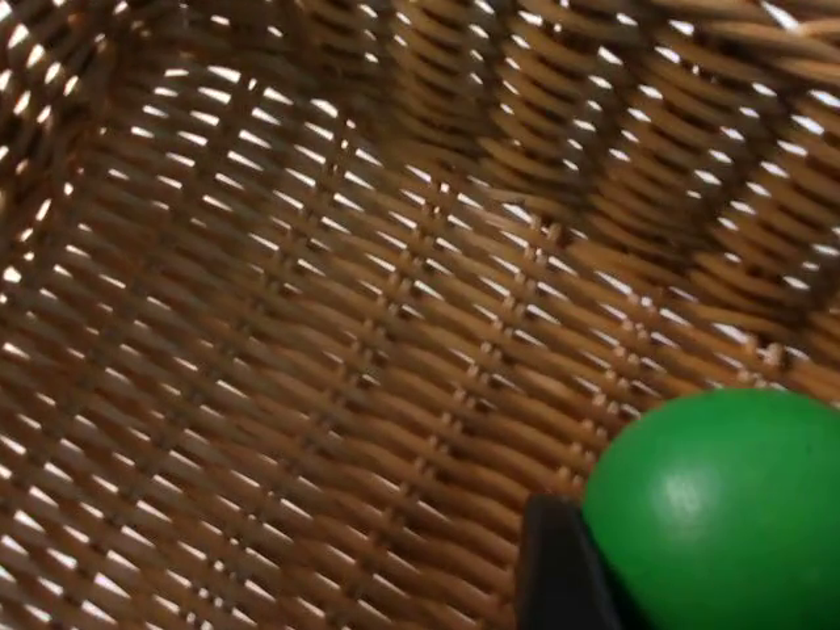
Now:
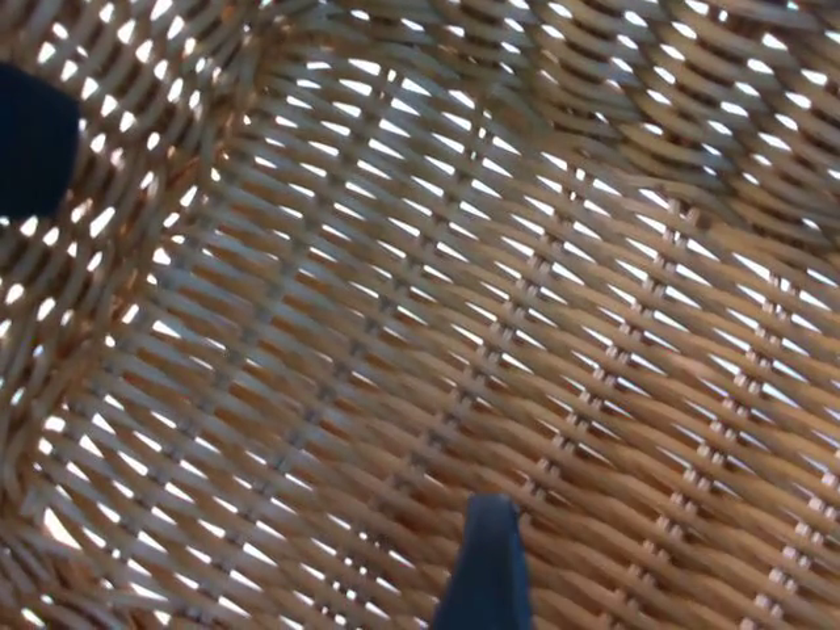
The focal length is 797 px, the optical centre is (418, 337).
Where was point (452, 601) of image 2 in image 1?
on the gripper
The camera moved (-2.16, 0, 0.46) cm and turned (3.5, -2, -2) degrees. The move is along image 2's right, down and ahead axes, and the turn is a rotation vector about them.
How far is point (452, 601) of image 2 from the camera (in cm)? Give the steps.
Same point in image 1: it moves with the camera, so can't triangulate
Depth by eye ≈ 8.8 cm
